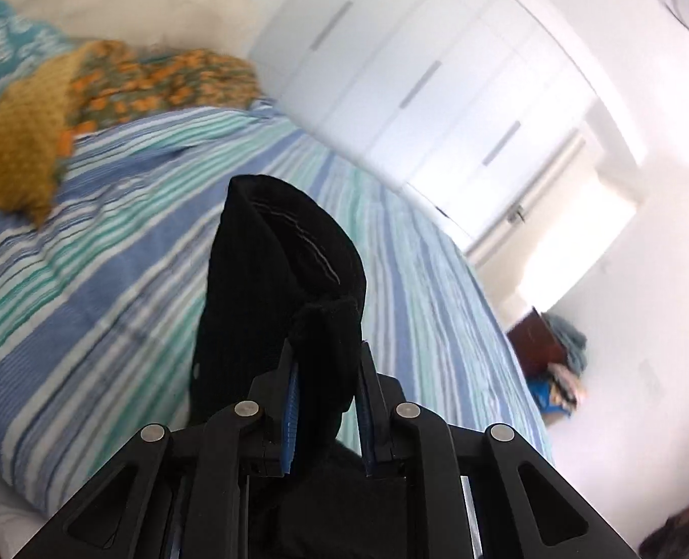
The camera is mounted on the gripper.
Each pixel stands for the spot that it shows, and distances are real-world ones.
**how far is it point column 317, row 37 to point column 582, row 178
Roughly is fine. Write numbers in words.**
Nine feet

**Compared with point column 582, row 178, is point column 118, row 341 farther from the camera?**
No

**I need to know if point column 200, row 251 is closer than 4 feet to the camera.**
Yes

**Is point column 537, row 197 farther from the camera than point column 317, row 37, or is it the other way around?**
Point column 537, row 197

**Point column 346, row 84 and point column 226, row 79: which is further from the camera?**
Point column 346, row 84

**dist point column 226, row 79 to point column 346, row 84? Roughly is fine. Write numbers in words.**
Four feet

